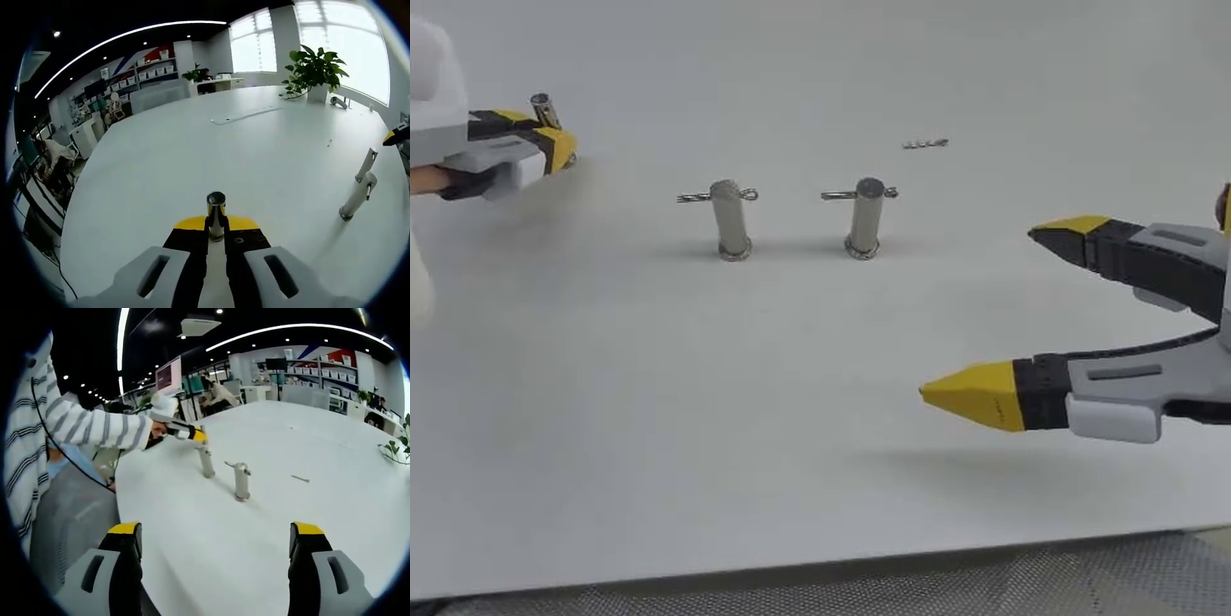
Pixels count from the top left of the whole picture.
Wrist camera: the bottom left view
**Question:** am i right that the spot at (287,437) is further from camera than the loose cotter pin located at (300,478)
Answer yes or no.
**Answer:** Yes

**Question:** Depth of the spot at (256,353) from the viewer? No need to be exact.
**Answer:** It's 389 centimetres away.

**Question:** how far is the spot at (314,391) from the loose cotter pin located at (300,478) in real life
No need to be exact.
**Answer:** Best guess: 95 centimetres.

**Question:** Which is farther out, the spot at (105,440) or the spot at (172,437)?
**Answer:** The more distant is the spot at (172,437).

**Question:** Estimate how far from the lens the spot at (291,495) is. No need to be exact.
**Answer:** 20 centimetres.

